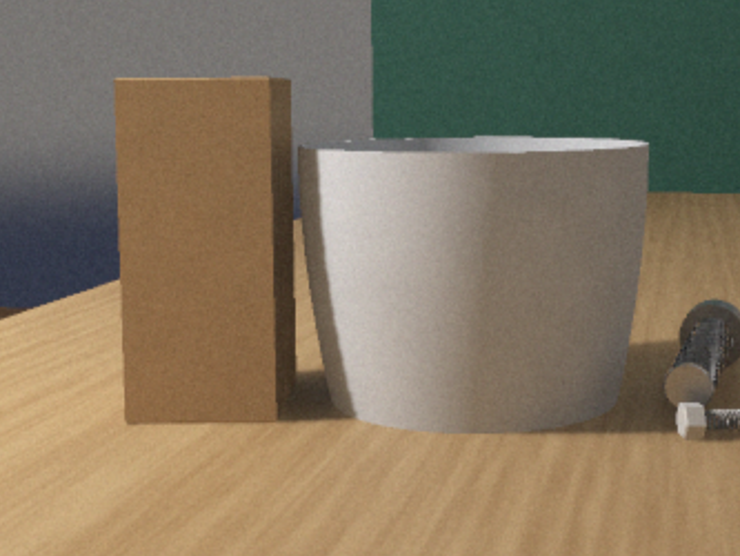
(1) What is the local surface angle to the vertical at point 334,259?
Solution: 5°
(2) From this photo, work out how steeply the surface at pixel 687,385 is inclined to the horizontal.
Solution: 90°
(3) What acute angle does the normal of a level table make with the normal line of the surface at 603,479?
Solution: 0°
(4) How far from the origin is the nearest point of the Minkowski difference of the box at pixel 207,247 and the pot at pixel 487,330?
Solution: 0.006 m
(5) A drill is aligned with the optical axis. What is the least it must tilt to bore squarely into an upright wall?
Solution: 9°
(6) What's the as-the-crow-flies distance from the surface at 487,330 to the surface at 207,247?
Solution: 0.116 m
